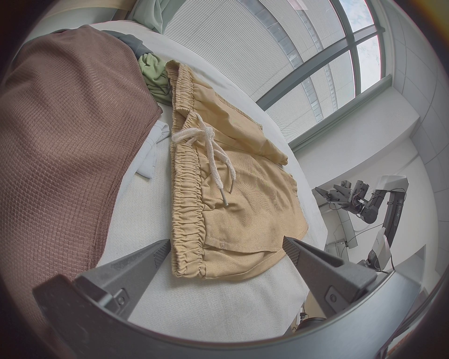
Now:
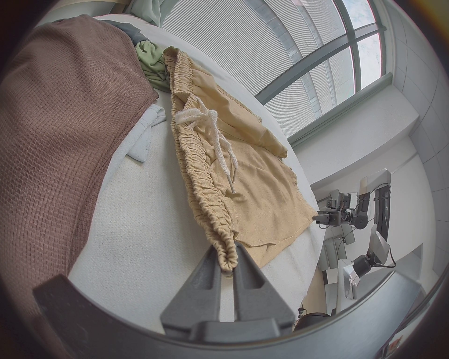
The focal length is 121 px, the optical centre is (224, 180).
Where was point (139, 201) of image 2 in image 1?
[148, 215]
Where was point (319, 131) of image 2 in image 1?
[320, 135]
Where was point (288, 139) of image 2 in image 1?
[289, 144]
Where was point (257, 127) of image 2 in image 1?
[256, 138]
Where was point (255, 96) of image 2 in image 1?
[256, 102]
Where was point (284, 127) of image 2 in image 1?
[286, 131]
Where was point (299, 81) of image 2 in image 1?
[300, 85]
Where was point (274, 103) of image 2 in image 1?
[275, 108]
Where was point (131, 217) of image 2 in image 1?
[141, 230]
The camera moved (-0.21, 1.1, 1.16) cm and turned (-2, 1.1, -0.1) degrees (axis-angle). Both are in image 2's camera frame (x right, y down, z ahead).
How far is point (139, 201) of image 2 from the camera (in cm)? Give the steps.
Same point in image 1: (148, 215)
Lens distortion: too large to triangulate
Depth by eye ≈ 8.4 cm
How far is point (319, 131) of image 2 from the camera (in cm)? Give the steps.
Same point in image 1: (320, 135)
Lens distortion: too large to triangulate
Depth by eye ≈ 157.0 cm
